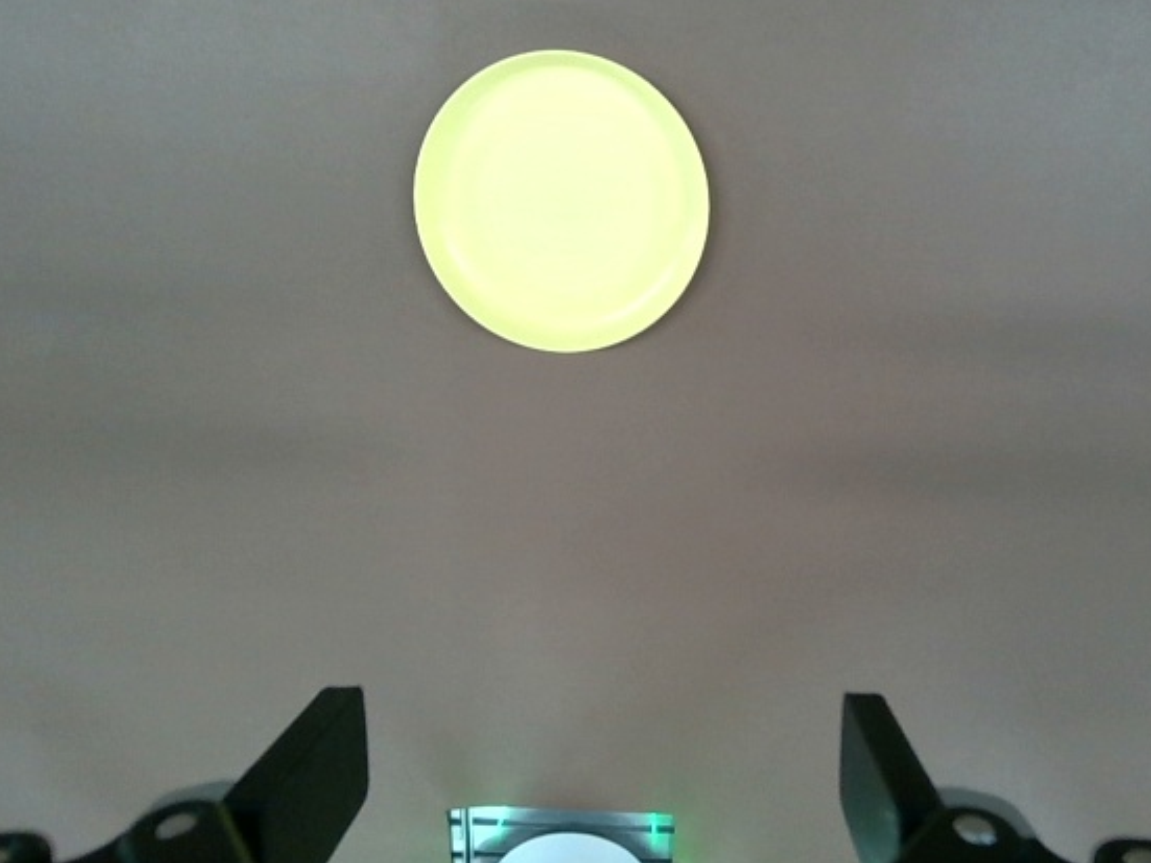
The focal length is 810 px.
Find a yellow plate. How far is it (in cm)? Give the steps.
Pixel: (560, 176)
Edges: (560, 51), (560, 350)
Span in pixels = 350 − 51 = 299 px
True span ≈ 18.4 cm
Distance = focal length × true span / span in pixels = 810 × 18.4 / 299 = 49.8 cm
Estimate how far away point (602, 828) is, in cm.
71.0
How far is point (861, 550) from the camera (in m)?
0.611
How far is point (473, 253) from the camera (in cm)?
52.7
